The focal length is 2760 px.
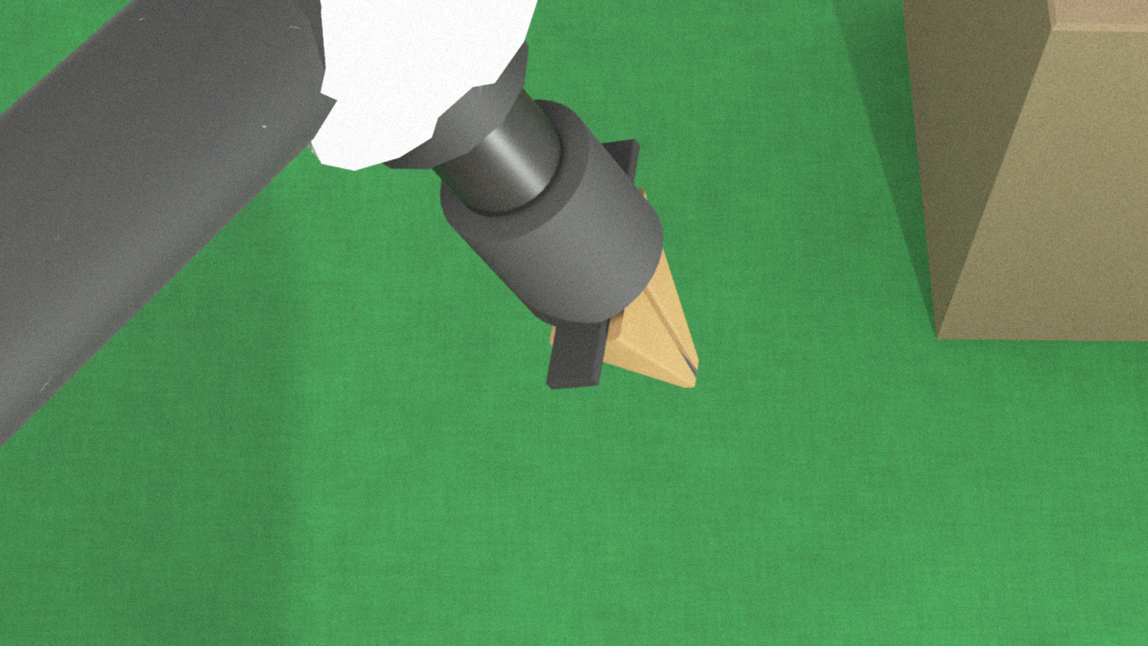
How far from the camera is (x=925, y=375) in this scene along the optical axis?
7.972ft

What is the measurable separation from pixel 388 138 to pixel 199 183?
0.350 feet

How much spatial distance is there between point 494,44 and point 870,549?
1.50 meters

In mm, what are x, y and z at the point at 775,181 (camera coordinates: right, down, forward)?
(184, -129, 2520)

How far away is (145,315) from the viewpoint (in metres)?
2.41

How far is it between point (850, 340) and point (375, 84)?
161.2cm

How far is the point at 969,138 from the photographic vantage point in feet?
7.60

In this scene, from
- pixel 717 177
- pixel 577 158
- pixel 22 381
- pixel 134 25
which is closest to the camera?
pixel 22 381

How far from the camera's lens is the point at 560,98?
254.9cm

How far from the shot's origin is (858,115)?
2562 mm

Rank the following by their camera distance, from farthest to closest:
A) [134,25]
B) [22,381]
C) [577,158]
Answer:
1. [577,158]
2. [134,25]
3. [22,381]

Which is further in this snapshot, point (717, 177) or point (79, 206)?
point (717, 177)

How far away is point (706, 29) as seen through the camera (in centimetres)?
259.9

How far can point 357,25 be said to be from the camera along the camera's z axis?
836 millimetres

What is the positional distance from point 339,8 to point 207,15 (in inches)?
1.66

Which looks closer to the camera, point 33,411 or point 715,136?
point 33,411

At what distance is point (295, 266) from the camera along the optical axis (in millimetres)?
2442

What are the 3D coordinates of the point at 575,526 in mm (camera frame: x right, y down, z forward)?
(1, 173, 2335)

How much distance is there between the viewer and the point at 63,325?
0.77 meters

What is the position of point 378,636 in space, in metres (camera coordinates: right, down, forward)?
(-0.161, 0.259, 2.274)

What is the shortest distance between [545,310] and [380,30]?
0.20m

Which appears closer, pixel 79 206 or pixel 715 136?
pixel 79 206

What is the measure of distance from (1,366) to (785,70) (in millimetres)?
1884
